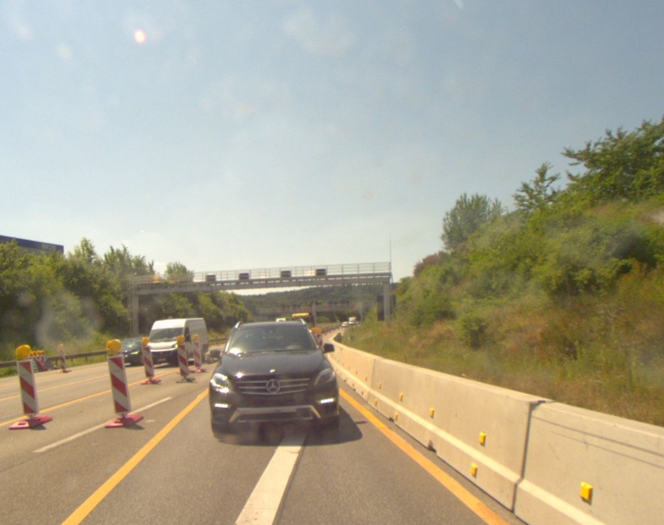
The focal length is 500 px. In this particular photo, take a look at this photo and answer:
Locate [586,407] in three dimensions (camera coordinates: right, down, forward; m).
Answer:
(4.44, 2.66, 9.51)

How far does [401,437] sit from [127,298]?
56551mm

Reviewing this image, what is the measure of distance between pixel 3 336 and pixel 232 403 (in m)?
33.7

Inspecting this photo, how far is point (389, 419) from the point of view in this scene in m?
8.09

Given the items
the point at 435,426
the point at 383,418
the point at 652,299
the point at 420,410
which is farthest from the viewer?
the point at 652,299

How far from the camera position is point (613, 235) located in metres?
17.8

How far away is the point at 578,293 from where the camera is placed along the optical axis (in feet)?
58.3

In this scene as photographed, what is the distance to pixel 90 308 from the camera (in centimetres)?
4906

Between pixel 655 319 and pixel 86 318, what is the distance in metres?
44.2

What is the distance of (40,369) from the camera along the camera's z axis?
26.5 meters

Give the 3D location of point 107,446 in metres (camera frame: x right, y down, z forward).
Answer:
(-3.57, 2.89, 7.17)

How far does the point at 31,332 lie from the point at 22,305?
3009 millimetres

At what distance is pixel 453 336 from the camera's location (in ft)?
72.6

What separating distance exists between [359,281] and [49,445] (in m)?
42.9

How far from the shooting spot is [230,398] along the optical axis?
6.73 m

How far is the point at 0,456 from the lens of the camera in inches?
263

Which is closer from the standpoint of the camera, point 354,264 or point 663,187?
point 663,187

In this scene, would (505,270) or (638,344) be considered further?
(505,270)

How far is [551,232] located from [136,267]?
5479 cm

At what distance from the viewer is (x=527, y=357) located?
15246mm

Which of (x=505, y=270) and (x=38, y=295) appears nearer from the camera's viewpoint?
(x=505, y=270)

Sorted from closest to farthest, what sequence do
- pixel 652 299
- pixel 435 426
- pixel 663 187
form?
pixel 435 426 < pixel 652 299 < pixel 663 187

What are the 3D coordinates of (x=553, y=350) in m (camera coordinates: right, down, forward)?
(5.78, 2.47, 14.38)
